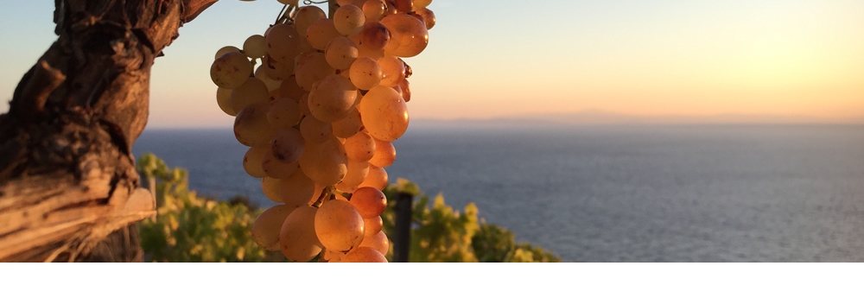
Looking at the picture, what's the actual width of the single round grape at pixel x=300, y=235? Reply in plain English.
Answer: About 1.3 cm across.
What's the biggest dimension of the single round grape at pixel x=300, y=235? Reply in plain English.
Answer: Approximately 1.9 cm.
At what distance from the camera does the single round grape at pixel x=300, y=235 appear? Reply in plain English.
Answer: The single round grape at pixel x=300, y=235 sits about 20.9 cm away.
